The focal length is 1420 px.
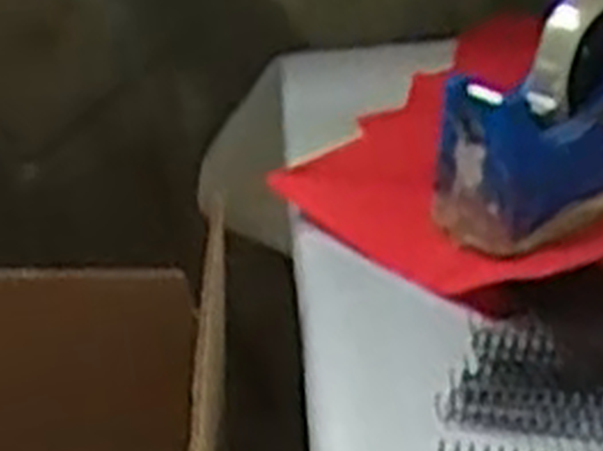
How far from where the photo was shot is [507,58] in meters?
0.898

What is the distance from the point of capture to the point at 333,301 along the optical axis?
2.252ft

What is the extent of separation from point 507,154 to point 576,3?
3.68 inches

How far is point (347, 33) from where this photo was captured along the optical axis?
1133mm

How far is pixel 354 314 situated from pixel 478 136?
122mm

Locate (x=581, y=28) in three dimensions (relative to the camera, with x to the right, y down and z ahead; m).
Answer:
(0.148, -0.104, 0.753)

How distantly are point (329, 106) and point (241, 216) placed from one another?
100mm

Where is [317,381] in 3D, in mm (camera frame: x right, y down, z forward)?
(7, 70, 637)

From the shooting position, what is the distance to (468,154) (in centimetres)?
72.5

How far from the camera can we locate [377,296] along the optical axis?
0.687 meters

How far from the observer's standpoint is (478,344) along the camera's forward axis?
0.651 meters

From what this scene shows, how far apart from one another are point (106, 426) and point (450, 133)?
239mm

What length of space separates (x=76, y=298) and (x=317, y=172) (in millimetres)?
190

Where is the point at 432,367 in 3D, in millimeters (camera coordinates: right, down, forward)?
(59, 64, 634)

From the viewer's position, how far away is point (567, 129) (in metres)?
0.743

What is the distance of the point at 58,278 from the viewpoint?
0.676 m

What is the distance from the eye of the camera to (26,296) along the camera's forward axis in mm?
666
